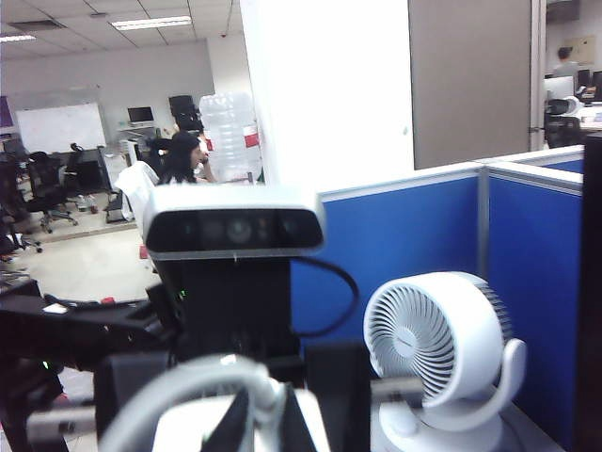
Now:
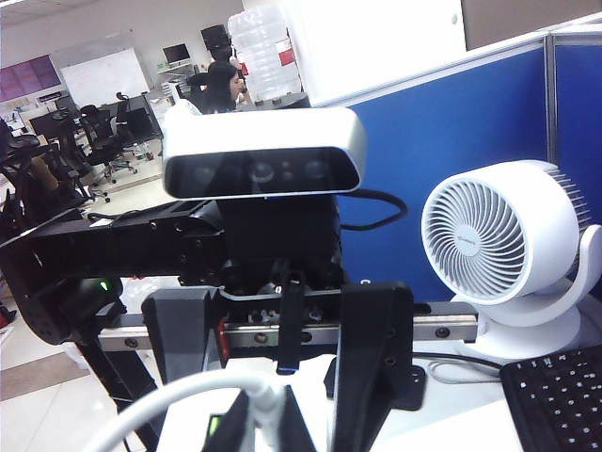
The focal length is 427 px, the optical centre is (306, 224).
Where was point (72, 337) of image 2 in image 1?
[5, 414]
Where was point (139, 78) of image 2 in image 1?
[97, 132]
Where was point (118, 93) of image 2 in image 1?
[73, 144]
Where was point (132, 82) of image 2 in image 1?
[89, 135]
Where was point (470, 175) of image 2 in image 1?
[409, 281]
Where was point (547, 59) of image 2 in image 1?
[482, 187]
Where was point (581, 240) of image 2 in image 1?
[504, 351]
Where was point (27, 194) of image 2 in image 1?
out of view
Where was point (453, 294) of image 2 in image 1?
hidden
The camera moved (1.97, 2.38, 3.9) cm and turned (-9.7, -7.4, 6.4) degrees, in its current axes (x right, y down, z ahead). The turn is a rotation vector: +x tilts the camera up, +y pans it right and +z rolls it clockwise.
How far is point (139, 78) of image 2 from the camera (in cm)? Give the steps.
Same point in image 1: (97, 132)
Lens distortion: small
With the camera's turn undone = (97, 132) rotated by (9.7, 7.4, -6.4) degrees = (141, 82)
Shift in y = 82 - 78 = 4 px, too small to triangulate
Depth ≈ 494.1 cm
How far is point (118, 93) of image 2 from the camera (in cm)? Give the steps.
Same point in image 1: (73, 144)
Lens distortion: small
With the camera's turn undone = (73, 144) rotated by (9.7, 7.4, -6.4) degrees = (121, 97)
Shift in y = 97 - 93 = 4 px, too small to triangulate
Depth ≈ 490.9 cm
